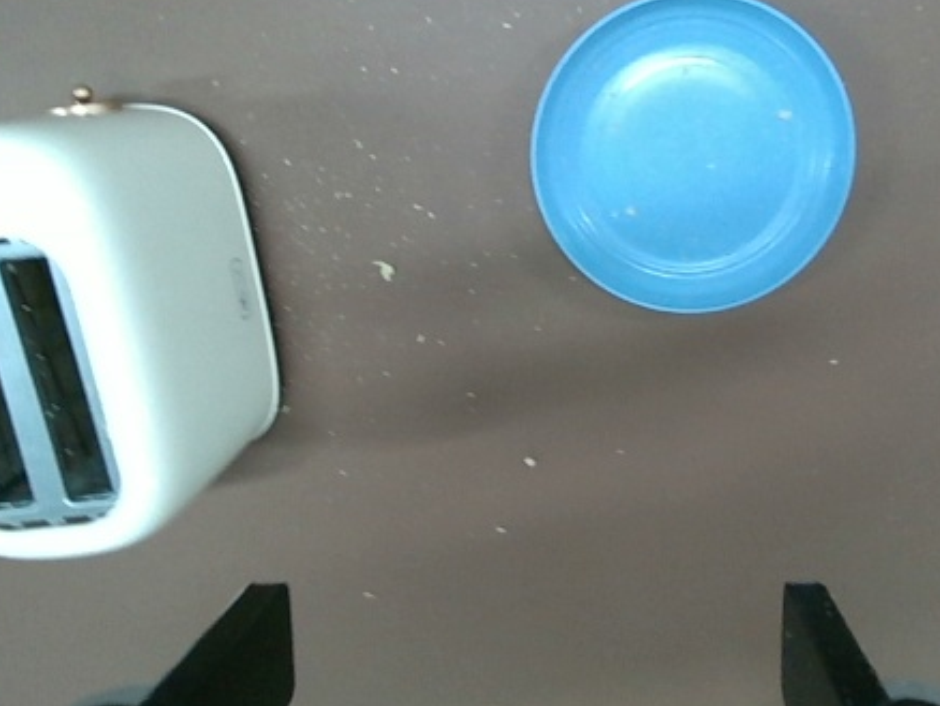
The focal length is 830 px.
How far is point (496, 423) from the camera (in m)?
0.581
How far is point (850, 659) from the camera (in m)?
0.121
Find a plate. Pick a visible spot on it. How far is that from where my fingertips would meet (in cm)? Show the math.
Where the fingertips would meet: pixel (541, 600), depth: about 16.4 cm
Plate: pixel (694, 153), depth: about 52.7 cm
Forward = object depth - fingertip depth = 52.7 - 16.4 = 36.3 cm
Right of the fingertips: about 7.4 cm
Down from the fingertips: about -14.6 cm
Total distance = sqrt(forward^2 + right^2 + down^2) = sqrt(36.3^2 + 7.4^2 + (-14.6)^2) = 39.8 cm
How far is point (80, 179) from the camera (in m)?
0.385
